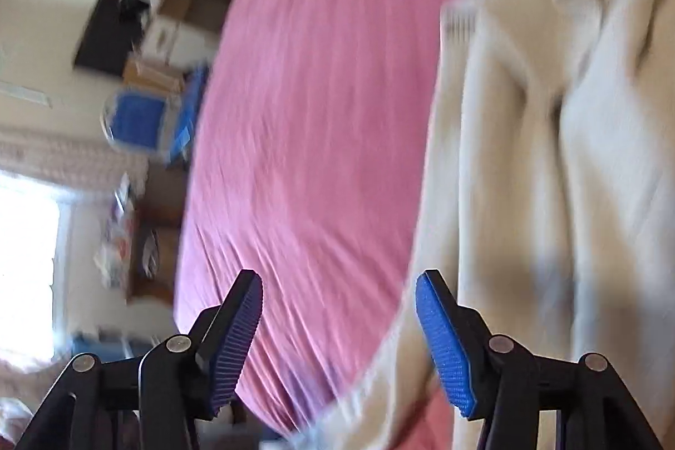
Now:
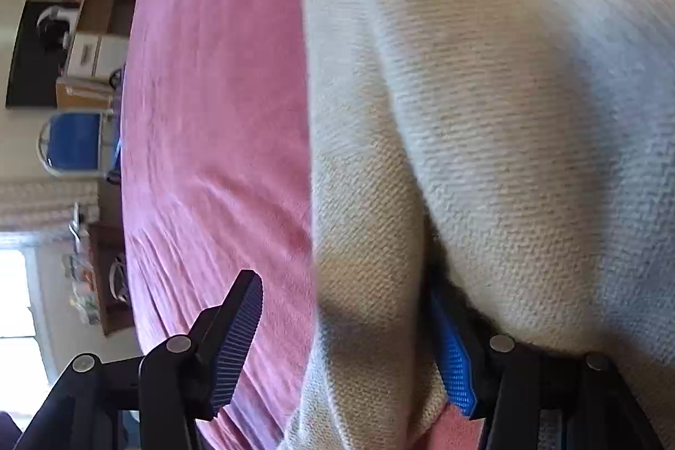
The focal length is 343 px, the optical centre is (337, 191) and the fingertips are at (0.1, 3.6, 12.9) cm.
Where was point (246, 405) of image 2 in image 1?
[307, 378]
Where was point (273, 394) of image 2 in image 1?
[340, 371]
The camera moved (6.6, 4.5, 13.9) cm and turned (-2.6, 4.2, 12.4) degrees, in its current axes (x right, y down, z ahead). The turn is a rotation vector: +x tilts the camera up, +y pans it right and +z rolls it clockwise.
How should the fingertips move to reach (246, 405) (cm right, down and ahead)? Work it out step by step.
Match in image 1: (307, 378)
Lens distortion: too large to triangulate
Estimated depth: about 21.8 cm
Right of the camera: about -7.0 cm
Down from the camera: about 16.3 cm
From the fingertips = (right, down, depth) - fingertips = (-7.0, 16.3, 21.8) - (0.1, 3.6, 12.9) = (-7.1, 12.7, 8.9) cm
Would the fingertips close on that exact spot? no
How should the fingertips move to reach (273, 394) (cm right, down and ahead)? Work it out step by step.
Match in image 1: (340, 371)
Lens distortion: too large to triangulate
Estimated depth: about 19.1 cm
Right of the camera: about -4.2 cm
Down from the camera: about 13.1 cm
From the fingertips = (right, down, depth) - fingertips = (-4.2, 13.1, 19.1) - (0.1, 3.6, 12.9) = (-4.3, 9.5, 6.2) cm
Would the fingertips close on that exact spot? no
